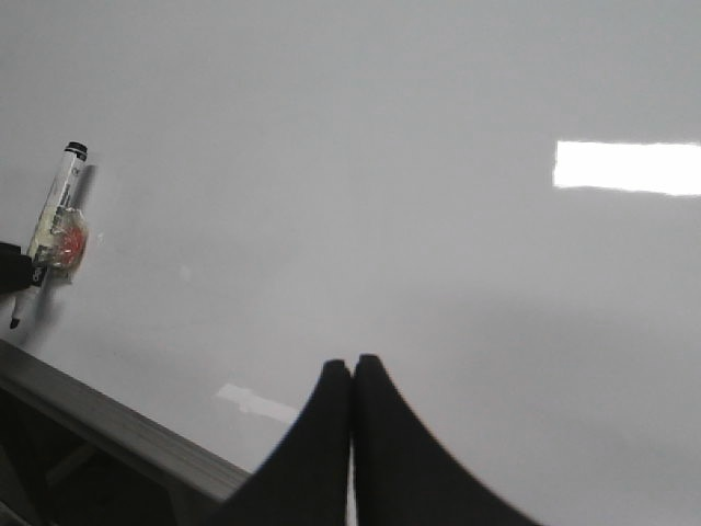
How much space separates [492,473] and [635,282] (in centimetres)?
11.3

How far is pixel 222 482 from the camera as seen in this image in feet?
0.972

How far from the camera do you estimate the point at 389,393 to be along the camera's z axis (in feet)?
0.312

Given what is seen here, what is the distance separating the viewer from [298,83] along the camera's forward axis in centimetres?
37.0

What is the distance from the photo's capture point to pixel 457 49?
1.075 feet

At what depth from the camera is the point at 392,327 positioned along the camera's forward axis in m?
0.292

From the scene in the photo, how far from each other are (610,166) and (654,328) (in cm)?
8.2

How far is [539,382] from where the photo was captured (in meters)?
0.258

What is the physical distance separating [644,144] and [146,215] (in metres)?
0.320

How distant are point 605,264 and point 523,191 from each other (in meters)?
0.056

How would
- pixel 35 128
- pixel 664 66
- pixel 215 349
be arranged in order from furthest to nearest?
pixel 35 128 → pixel 215 349 → pixel 664 66

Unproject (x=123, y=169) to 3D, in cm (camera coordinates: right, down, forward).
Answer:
(-17.9, -6.3, 41.6)

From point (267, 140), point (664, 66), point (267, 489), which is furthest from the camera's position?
point (267, 140)

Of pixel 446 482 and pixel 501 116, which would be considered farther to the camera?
pixel 501 116

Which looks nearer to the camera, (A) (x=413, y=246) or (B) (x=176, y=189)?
(A) (x=413, y=246)

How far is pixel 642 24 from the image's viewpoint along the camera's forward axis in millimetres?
286

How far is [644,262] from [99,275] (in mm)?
350

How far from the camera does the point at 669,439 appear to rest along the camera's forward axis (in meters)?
0.234

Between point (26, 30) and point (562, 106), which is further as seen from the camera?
point (26, 30)

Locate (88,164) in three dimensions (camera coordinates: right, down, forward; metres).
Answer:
(-0.214, -0.070, 0.435)

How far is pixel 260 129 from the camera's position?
0.372 meters

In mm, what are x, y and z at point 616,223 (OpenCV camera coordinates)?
(127, -14, 264)

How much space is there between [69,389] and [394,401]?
0.343m
